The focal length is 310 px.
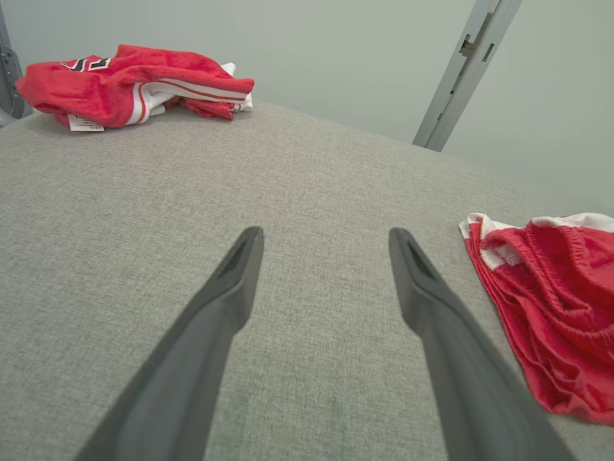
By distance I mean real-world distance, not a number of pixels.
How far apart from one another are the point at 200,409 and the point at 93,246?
174mm

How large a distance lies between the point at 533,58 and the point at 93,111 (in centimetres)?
76.2

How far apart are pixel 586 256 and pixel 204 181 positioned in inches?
11.73

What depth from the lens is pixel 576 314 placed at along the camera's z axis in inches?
7.43

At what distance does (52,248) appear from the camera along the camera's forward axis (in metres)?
0.19

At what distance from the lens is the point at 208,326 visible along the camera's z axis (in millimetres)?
70

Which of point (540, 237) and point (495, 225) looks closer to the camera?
point (540, 237)

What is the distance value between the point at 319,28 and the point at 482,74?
0.35m

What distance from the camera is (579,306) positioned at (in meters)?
0.19

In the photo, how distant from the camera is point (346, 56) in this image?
636 mm

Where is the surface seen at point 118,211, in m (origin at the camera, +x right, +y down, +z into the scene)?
(-0.130, -0.013, 0.217)

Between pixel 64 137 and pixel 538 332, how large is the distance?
40.2 cm

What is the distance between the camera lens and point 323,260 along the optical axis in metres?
0.22

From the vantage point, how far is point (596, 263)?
0.22 meters

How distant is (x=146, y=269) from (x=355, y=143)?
27.9cm

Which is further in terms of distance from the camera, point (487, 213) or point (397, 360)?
point (487, 213)

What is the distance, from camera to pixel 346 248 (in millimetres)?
234

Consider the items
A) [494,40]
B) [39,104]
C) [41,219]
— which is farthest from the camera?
[494,40]

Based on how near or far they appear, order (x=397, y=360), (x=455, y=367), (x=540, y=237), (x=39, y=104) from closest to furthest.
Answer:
(x=455, y=367), (x=397, y=360), (x=540, y=237), (x=39, y=104)

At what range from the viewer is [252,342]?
17.2cm

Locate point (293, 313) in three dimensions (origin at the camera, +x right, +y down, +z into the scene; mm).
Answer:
(-7, 50, 188)

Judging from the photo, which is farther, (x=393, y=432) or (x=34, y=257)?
(x=34, y=257)

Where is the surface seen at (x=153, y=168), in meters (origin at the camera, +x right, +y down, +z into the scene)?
(-0.127, -0.052, 0.259)
